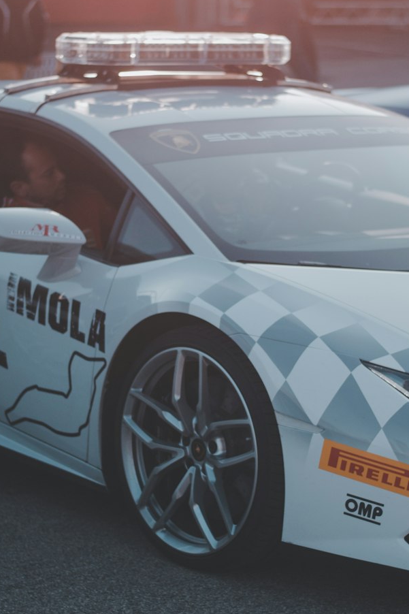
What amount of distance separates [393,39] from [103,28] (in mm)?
4989

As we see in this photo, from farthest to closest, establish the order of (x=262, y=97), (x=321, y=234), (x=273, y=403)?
(x=262, y=97), (x=321, y=234), (x=273, y=403)

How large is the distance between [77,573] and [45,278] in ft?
2.93

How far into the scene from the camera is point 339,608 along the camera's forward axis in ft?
11.1

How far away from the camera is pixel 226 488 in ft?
11.7

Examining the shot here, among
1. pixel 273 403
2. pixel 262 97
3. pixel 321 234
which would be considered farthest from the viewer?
pixel 262 97

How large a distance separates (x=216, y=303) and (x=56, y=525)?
0.91 metres

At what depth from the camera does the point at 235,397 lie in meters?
3.51

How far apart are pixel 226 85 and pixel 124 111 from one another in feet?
2.03

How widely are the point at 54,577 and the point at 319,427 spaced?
34.0 inches

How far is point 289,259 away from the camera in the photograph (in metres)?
3.71

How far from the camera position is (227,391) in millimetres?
3542

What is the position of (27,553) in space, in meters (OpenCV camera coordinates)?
(-0.49, 0.68, 3.75)

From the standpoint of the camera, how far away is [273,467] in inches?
131

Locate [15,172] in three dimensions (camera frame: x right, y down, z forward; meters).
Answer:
(-0.62, -0.44, 4.48)

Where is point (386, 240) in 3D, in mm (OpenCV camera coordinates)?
(531, -193, 3937)

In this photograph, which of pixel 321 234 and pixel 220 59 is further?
pixel 220 59

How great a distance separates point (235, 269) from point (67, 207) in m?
0.90

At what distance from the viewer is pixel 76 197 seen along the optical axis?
427cm

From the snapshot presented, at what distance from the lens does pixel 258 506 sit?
3383mm

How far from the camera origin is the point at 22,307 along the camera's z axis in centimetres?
405

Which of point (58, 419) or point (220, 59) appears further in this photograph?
point (220, 59)

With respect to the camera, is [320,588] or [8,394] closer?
[320,588]
